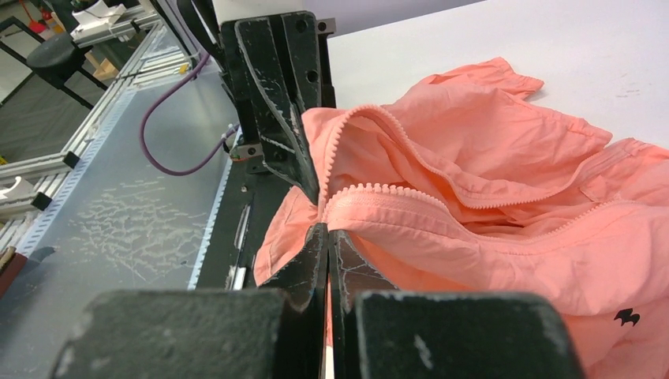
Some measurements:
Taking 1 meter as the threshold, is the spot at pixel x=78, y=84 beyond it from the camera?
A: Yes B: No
A
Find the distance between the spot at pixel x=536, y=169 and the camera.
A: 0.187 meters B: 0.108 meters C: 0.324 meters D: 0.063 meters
C
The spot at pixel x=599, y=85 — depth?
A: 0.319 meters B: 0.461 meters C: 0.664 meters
B
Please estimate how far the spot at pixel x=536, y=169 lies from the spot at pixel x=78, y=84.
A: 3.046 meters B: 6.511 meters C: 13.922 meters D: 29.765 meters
A
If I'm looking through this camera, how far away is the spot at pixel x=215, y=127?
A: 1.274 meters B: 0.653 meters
B
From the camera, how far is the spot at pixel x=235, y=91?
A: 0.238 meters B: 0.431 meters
A
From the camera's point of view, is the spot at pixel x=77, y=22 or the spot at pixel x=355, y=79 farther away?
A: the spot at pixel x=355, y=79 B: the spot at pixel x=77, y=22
B
